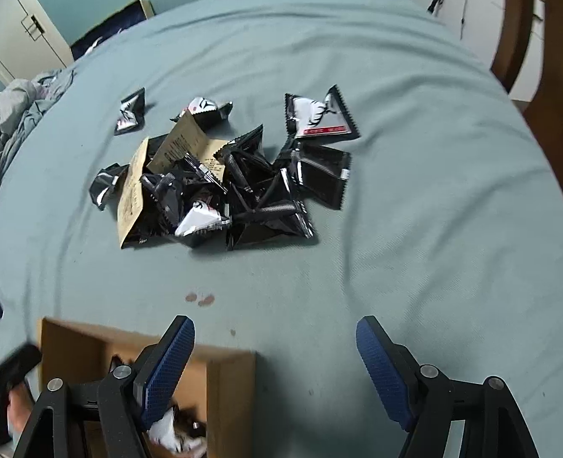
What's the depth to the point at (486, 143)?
22.1 centimetres from the camera.
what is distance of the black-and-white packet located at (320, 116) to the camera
It's roughly 22.1 centimetres from the lens.
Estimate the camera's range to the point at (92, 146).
Its depth is about 30.8 centimetres.
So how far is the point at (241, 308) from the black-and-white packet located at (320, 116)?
Around 18.0 centimetres, point to point.
